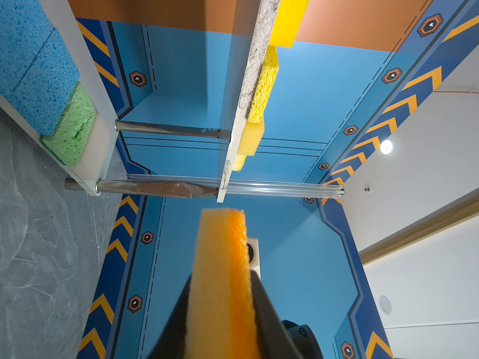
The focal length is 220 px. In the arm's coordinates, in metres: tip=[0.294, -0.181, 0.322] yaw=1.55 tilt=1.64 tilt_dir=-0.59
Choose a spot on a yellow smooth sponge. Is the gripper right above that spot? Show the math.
Yellow smooth sponge: pixel (217, 323)
Spot straight below the gripper: left of the image
Gap right in the image ≈ 0.021 m
Gap up in the image ≈ 0.010 m
Image right, in the arm's axes = (cos(yaw), sin(yaw)) = (cos(1.55), sin(1.55)) = (0.021, 1.000)
Image up, in the arm's axes = (-sin(yaw), cos(yaw)) = (-1.000, 0.021)
Move = gap right · image right + gap up · image up = 0.021 · (0.021, 1.000) + 0.010 · (-1.000, 0.021) = (-0.010, 0.021) m
Goal = tip + move = (0.294, -0.181) + (-0.010, 0.021) = (0.284, -0.160) m
Distance to move = √((-0.010)² + 0.021²) = 0.023 m
Lined up (within 0.02 m)? 0.023 ≥ 0.02, so no
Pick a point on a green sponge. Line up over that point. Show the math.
Green sponge: pixel (65, 144)
Spot straight below the gripper: left of the image
Gap right in the image ≈ -0.209 m, ignoring height (the point only appears right of the landing spot because of the viewpoint)
Gap up in the image ≈ -0.187 m
Image right, in the arm's axes = (cos(yaw), sin(yaw)) = (cos(1.55), sin(1.55)) = (0.021, 1.000)
Image up, in the arm's axes = (-sin(yaw), cos(yaw)) = (-1.000, 0.021)
Move = gap right · image right + gap up · image up = -0.209 · (0.021, 1.000) + (-0.187) · (-1.000, 0.021) = (0.183, -0.213) m
Goal = tip + move = (0.294, -0.181) + (0.183, -0.213) = (0.477, -0.394) m
Distance to move = √(0.183² + (-0.213)²) = 0.281 m
Lined up already (within 0.02 m)? 0.281 ≥ 0.02, so no
